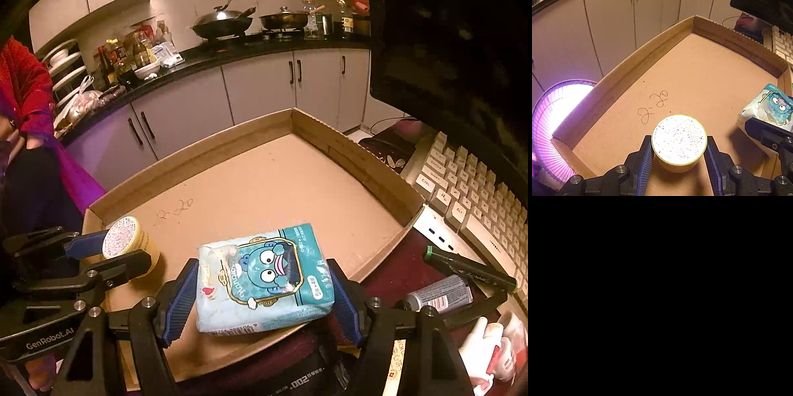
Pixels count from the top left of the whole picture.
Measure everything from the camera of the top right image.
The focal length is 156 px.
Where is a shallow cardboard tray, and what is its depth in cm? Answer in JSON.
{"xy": [630, 70], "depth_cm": 17.6}
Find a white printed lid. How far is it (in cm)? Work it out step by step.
Pixel: (679, 139)
Edge pixels: (659, 122), (698, 162)
Span in the image = √((698 − 659)² + (162 − 122)²) = 56 px
Real span ≈ 4.0 cm
Depth = focal length × real span ÷ span in the image = 156 × 4.0 ÷ 56 = 11.1 cm
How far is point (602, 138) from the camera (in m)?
0.147
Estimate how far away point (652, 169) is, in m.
0.136
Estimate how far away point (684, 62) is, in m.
0.228
